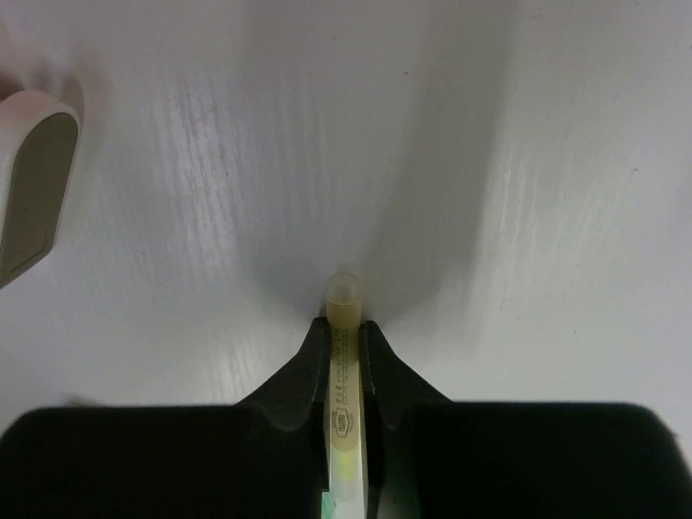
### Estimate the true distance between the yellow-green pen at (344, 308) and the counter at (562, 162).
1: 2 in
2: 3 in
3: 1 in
2: 3 in

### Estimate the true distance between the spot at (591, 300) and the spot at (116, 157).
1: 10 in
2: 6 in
2: 6 in

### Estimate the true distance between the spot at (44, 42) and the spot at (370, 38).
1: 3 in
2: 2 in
1: 3 in

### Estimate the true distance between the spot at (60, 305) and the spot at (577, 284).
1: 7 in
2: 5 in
1: 7 in

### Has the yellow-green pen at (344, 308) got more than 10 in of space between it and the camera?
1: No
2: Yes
1: No

